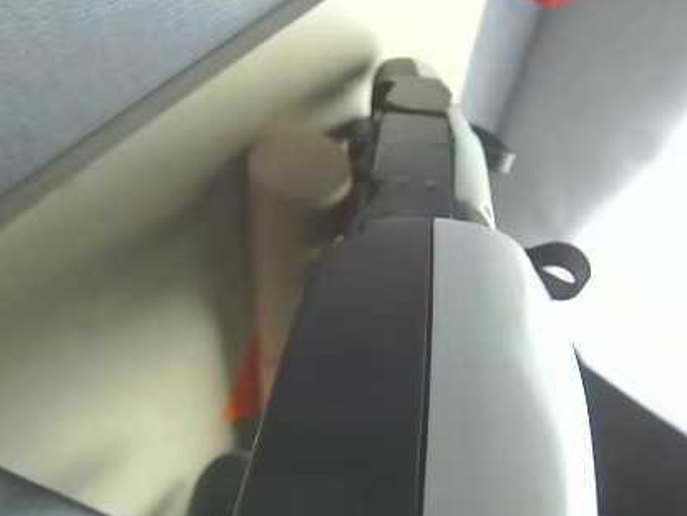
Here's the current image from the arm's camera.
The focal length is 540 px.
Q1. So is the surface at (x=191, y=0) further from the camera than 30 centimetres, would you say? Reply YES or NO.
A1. NO.

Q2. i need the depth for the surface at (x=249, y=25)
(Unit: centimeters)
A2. 14 centimetres.

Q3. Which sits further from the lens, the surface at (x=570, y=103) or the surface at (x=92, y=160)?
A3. The surface at (x=570, y=103).

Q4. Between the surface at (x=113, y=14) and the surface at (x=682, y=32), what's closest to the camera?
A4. The surface at (x=113, y=14).

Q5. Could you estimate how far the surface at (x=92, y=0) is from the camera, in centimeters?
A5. 10 centimetres.

